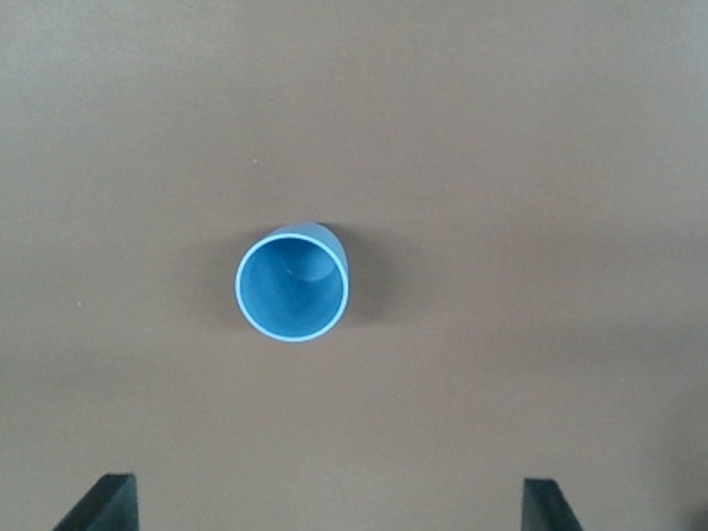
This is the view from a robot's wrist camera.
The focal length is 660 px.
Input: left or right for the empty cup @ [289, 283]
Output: Left.
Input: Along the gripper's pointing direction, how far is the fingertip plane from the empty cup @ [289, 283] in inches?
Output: 15.3 inches.
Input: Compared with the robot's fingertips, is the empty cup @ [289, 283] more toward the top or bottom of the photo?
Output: Top.
